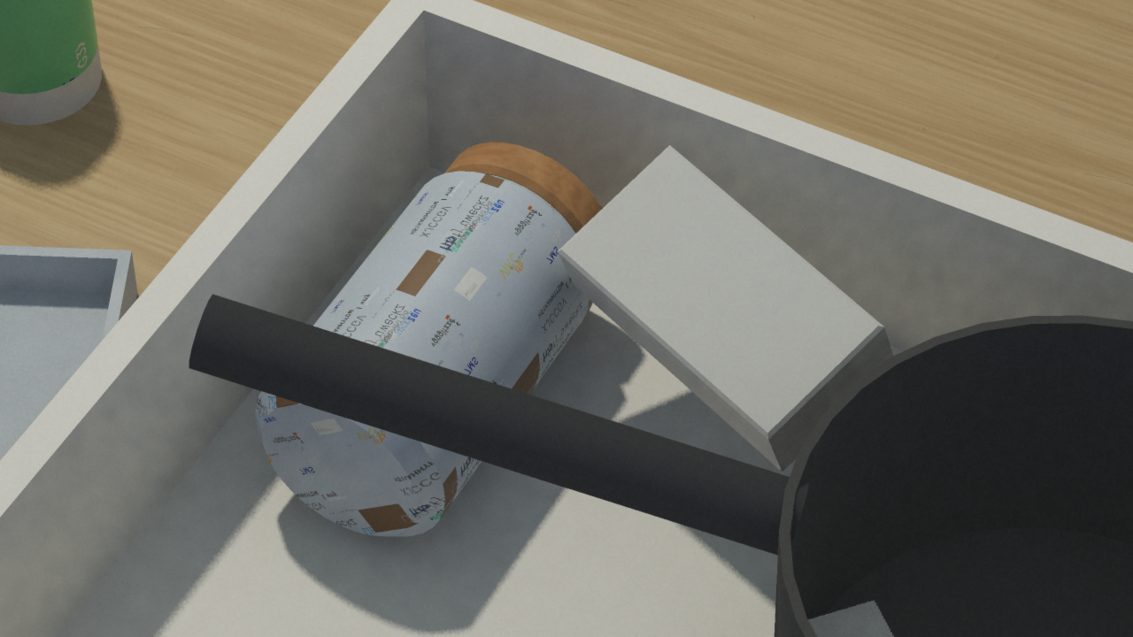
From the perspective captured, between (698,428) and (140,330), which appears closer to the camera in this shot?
(140,330)

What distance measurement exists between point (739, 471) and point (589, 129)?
195mm

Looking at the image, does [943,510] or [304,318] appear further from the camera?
[304,318]

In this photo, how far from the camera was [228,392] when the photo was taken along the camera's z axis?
39.14 inches

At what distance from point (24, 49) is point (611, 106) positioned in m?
0.207

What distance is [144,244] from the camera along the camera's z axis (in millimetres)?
1057

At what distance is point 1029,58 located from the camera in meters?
1.120

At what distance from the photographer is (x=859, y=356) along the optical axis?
3.037ft

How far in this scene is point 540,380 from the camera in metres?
1.013

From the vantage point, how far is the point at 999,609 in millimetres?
948

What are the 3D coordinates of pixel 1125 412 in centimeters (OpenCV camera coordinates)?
(16.4, 2.8, 92.7)

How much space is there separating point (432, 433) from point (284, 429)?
94 mm

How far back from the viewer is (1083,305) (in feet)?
3.175

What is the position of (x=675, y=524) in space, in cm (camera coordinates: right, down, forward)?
(3.4, 6.3, 97.5)

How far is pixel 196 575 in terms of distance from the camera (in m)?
0.960

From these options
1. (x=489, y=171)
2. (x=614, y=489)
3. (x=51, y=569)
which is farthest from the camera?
(x=489, y=171)

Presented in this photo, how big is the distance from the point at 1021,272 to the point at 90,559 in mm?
296

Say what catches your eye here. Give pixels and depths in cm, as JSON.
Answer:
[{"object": "block", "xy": [724, 304], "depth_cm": 93.9}]
